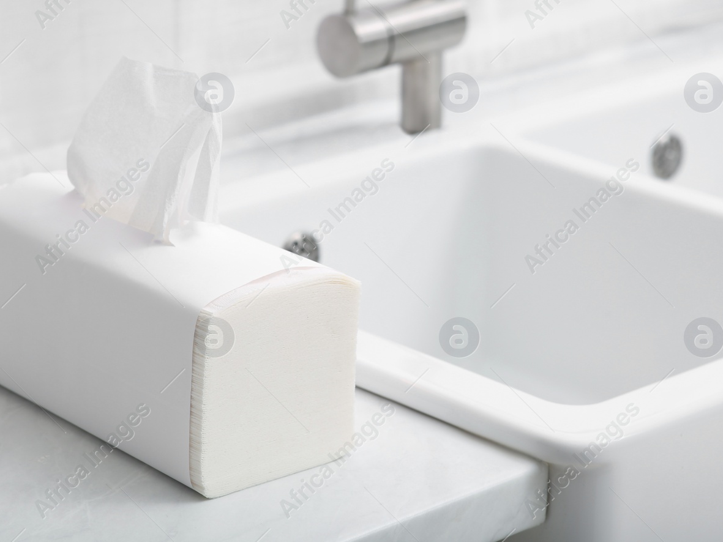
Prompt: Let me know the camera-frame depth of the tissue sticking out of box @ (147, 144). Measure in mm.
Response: It's roughly 905 mm from the lens.

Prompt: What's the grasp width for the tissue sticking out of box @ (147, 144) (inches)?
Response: Around 3.1 in across.

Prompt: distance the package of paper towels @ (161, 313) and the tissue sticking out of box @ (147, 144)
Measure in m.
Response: My estimate is 0.107 m.

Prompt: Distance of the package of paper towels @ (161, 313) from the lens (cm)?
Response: 83.7 cm or so.

